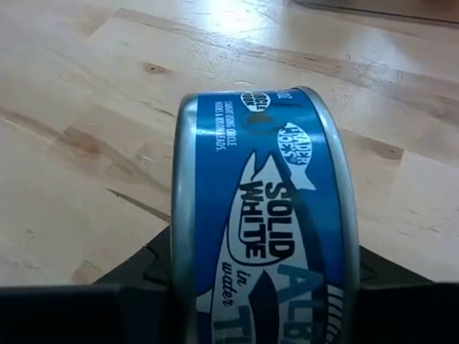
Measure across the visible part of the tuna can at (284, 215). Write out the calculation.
Actual span ≈ 3.4 cm
Opposite edges: (172, 215), (355, 215)
Apparent span = 355 - 172 = 183 px
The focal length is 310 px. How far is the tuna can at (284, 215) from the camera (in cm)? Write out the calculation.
Depth = focal length × actual span / apparent span = 310 × 3.4 / 183 = 5.8 cm
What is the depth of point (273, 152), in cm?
6.0
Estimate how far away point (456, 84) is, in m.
0.171
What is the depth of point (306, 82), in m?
0.184
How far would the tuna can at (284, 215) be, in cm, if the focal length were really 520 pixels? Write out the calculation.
Depth = focal length × actual span / apparent span = 520 × 3.4 / 183 = 9.7 cm
